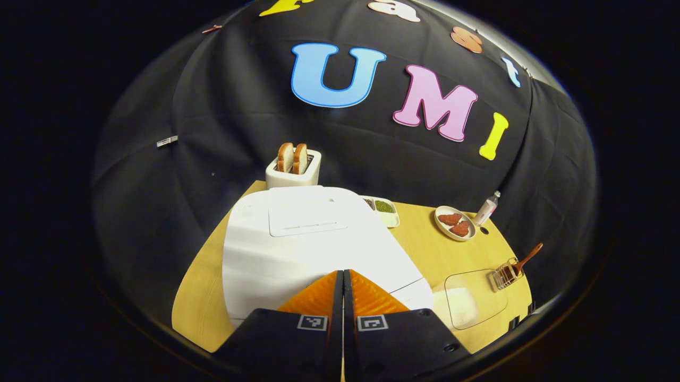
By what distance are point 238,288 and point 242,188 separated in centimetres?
72.9

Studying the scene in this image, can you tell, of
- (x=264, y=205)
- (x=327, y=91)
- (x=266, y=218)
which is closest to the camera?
(x=266, y=218)

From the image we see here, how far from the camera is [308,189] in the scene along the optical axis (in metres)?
0.31

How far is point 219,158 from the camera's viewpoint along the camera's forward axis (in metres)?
0.62

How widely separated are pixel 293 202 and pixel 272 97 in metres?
0.51

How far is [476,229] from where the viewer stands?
571 mm

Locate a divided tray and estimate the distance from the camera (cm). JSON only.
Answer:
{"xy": [383, 208], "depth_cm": 59.4}

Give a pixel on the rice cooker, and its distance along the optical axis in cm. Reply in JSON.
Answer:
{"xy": [297, 250], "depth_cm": 18.8}

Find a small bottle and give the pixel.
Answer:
(487,208)

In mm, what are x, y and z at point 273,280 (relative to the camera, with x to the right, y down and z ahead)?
(-69, 103, 146)

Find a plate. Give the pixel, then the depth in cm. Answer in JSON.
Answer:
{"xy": [454, 224], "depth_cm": 56.1}

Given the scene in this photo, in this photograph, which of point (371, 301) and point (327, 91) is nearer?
point (371, 301)

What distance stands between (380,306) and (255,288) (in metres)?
0.12

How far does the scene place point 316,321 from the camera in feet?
0.22

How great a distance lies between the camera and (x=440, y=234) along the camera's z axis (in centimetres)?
51.4

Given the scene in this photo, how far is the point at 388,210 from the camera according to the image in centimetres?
58.5

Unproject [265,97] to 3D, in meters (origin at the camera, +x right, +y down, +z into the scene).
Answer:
(-0.276, -0.410, 0.493)

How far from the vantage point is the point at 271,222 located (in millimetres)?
222

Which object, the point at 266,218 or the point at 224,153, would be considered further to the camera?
the point at 224,153

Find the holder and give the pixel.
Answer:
[505,274]

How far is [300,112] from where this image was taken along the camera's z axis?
1.781 ft

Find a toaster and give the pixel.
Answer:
[292,170]

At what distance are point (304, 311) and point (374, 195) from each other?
714 millimetres
